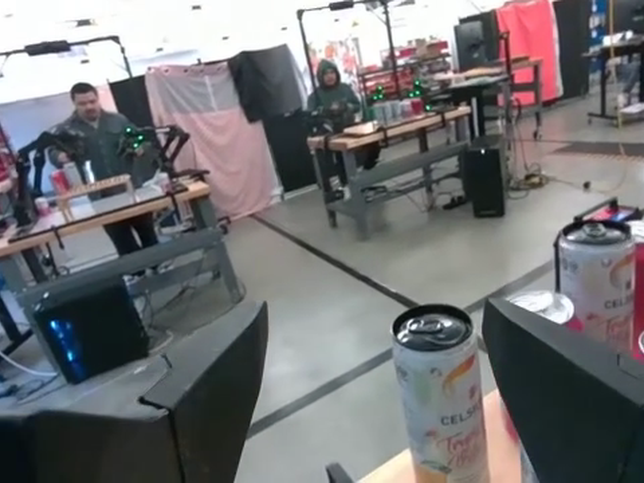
Only counting the approach direction, the cans is forward of the fingertip plane by 130 millimetres.
Lining my fingers up with the cans takes a sideways move of 53 millimetres to the right.
For the arm to point straight at the cans, its up/down shift in the gripper's own frame is 124 millimetres down.
